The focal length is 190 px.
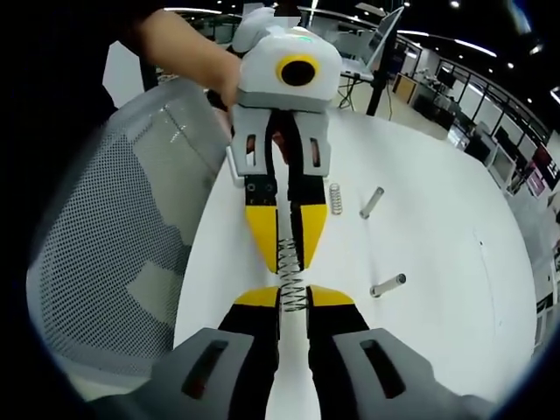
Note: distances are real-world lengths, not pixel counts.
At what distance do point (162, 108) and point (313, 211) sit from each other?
254mm

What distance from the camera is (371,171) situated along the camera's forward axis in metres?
0.340

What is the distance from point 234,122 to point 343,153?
0.948 feet

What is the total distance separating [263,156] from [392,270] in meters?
0.220

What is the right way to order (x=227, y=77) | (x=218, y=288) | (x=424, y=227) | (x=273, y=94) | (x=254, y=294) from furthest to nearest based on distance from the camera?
(x=424, y=227)
(x=218, y=288)
(x=227, y=77)
(x=273, y=94)
(x=254, y=294)

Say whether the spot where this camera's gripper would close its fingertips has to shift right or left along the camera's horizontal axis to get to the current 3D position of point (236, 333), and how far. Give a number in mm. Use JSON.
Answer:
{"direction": "left", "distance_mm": 23}

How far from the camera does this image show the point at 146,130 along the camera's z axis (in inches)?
6.93

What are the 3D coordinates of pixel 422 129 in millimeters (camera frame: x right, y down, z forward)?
(2617, -1496, 2673)

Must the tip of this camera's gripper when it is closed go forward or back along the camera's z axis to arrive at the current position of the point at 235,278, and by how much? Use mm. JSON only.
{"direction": "forward", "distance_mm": 68}

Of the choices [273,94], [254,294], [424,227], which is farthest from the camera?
[424,227]

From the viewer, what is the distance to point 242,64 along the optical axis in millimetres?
102

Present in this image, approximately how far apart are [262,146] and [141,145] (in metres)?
0.175

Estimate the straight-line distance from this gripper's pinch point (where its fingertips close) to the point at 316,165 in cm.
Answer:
9.6

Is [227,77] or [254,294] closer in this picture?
[254,294]

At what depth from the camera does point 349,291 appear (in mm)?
194

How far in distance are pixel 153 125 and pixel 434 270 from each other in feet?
1.535

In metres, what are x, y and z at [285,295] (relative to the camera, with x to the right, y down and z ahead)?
(-0.001, 0.063, 0.119)

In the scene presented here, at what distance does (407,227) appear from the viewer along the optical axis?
0.861 feet

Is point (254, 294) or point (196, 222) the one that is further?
point (196, 222)

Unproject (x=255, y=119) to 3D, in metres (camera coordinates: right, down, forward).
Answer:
(-0.025, -0.067, 0.131)

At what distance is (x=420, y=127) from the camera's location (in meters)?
2.720

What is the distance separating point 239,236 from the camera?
0.228 m

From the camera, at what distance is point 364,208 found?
0.853 feet

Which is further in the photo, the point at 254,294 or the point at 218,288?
the point at 218,288

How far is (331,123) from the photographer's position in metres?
0.451

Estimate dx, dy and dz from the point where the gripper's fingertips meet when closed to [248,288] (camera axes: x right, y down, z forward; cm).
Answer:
(-4.8, 3.0, 6.3)

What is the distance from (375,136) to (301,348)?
0.505 meters
